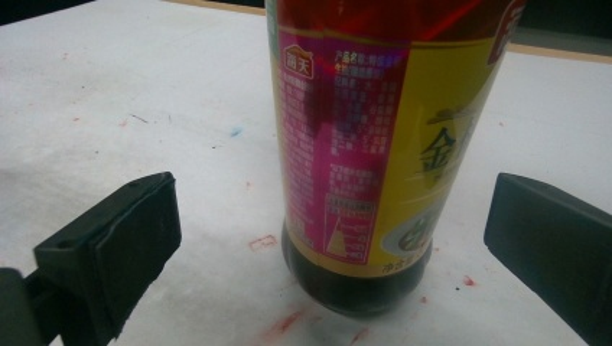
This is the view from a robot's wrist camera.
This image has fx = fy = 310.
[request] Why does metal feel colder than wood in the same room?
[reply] Metal conducts heat away from your skin faster than wood does.
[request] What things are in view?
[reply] A labelled bottle on a marked white surface and two dark gripper fingers are in view.
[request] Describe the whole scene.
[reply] A bottle with a yellow and magenta label stands upright on a white surface dotted with red and blue marks. Two dark gripper fingers reach in from the left and right sides. The top of the bottle is out of frame, and the area beyond the surface is dark.
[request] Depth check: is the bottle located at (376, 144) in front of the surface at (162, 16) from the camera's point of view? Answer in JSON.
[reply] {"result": true}
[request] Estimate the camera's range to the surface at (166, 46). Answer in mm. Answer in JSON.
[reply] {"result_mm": 379}
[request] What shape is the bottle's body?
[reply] The bottle's body is roughly cylindrical.
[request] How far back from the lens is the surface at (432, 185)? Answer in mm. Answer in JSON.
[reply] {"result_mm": 87}
